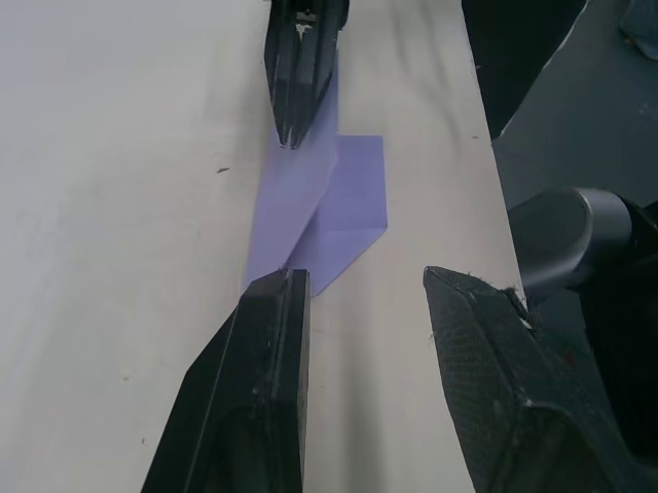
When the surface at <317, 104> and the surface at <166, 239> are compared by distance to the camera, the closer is the surface at <317, 104>.
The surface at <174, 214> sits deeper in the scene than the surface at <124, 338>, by 40 mm.
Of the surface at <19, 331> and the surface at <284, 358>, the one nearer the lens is the surface at <284, 358>.
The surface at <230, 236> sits 225 mm from the camera.
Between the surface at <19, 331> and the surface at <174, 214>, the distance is 97 mm.
